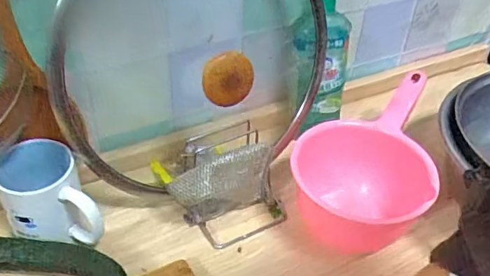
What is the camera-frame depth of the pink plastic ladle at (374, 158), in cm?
62.3
